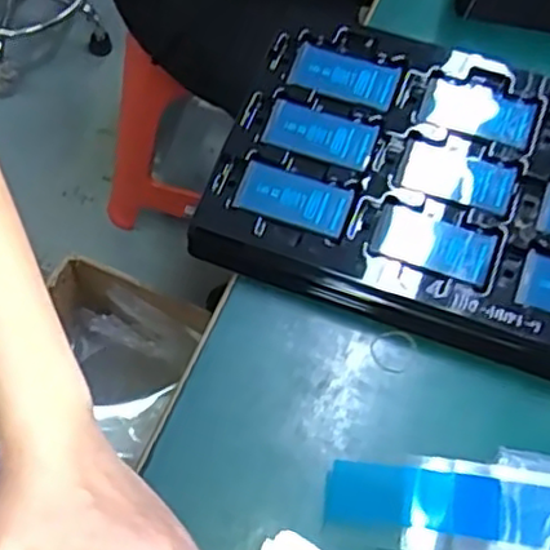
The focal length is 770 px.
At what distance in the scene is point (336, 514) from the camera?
542 millimetres

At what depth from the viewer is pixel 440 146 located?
631 mm

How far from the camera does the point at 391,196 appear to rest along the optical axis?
608 mm

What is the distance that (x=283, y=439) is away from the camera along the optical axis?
565 mm

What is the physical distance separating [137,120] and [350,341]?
73.6 cm

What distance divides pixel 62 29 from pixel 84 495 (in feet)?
4.549

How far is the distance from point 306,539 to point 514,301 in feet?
0.735

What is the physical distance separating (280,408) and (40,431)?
0.291 metres

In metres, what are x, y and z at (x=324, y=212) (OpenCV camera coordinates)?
(0.034, -0.045, 0.606)

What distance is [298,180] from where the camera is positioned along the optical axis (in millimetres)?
611

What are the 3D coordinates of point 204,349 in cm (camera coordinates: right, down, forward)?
(-5.6, 5.9, 59.1)

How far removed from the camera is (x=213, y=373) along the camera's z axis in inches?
22.83

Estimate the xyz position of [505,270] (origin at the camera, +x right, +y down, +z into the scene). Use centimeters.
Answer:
(16.2, 0.0, 59.7)

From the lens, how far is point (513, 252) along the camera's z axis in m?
0.602

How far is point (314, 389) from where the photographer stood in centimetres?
58.1

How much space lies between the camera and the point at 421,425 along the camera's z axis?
0.565 meters
